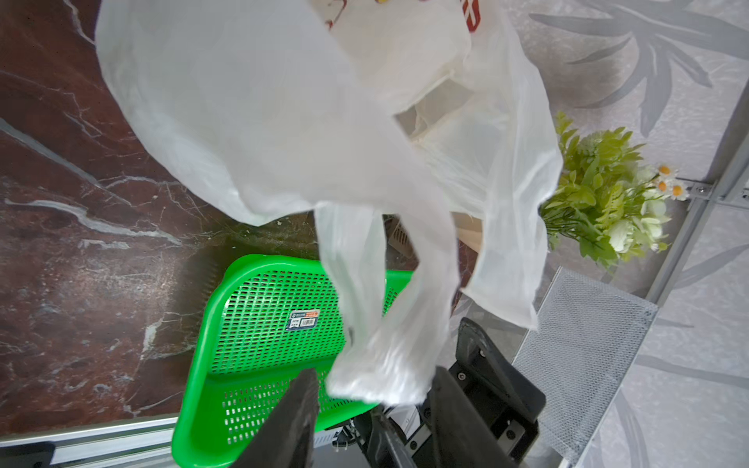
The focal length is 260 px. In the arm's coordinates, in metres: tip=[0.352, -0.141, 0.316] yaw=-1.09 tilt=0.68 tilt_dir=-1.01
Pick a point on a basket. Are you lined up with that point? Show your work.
Basket: at (263, 307)
Spot straight below the gripper: (212, 194)
Error right in the picture ≈ 0.030 m
Error up in the picture ≈ -0.170 m
Picture right, in the arm's axes = (cos(yaw), sin(yaw)) = (cos(-1.09), sin(-1.09)) = (0.462, -0.887)
Picture up, in the arm's axes = (-sin(yaw), cos(yaw)) = (0.887, 0.462)
Move = error right × picture right + error up × picture up = 0.030 × (0.462, -0.887) + (-0.170) × (0.887, 0.462) = (-0.137, -0.105) m
Target = tip + move = (0.352, -0.141) + (-0.137, -0.105) = (0.215, -0.246) m
Length of the move = √((-0.137)² + (-0.105)²) = 0.173 m
Lined up (within 0.02 m)? 0.173 ≥ 0.02, so no
